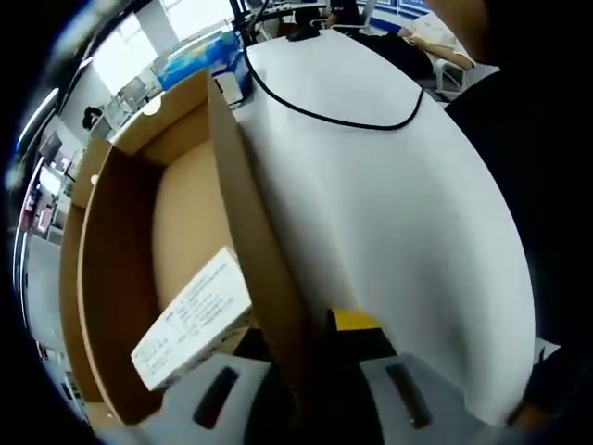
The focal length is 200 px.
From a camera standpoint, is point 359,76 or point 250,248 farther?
point 359,76

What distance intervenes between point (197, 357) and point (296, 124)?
0.223 m

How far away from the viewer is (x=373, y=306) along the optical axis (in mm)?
123

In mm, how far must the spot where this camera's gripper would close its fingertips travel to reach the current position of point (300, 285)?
15

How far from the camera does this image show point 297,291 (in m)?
0.137

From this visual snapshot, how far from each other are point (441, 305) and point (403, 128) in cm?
17.6

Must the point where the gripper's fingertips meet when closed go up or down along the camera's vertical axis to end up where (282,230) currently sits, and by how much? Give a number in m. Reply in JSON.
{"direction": "up", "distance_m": 0.046}

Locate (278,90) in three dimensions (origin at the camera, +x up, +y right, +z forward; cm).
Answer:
(19.7, -4.5, 23.4)

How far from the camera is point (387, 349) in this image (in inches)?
2.51

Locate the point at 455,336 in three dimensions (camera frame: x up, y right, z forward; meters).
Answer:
(-0.086, 0.113, 0.101)

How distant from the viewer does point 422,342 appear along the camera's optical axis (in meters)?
0.106

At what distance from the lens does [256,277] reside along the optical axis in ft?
0.263

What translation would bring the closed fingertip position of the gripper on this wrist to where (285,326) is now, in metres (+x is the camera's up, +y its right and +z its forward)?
(0.001, -0.009, -0.038)

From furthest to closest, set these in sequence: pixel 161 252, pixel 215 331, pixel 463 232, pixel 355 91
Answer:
pixel 355 91 → pixel 161 252 → pixel 463 232 → pixel 215 331

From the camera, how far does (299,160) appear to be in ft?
0.579

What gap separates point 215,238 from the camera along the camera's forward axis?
0.515 feet

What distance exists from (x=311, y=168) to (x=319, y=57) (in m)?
0.282

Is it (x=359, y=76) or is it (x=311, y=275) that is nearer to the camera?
(x=311, y=275)

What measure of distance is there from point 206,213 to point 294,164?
0.316 ft

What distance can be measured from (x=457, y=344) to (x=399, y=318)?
0.061 m

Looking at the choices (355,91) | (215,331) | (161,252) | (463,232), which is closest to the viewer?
(215,331)

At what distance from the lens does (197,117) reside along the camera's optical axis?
0.180 m

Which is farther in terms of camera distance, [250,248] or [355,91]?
[355,91]

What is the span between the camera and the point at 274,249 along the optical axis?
13.5 centimetres

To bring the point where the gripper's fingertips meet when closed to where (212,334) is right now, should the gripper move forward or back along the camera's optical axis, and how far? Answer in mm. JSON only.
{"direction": "back", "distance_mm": 53}

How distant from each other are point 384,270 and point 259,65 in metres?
0.425

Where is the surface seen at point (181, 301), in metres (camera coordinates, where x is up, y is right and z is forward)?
(-0.038, -0.064, 0.077)
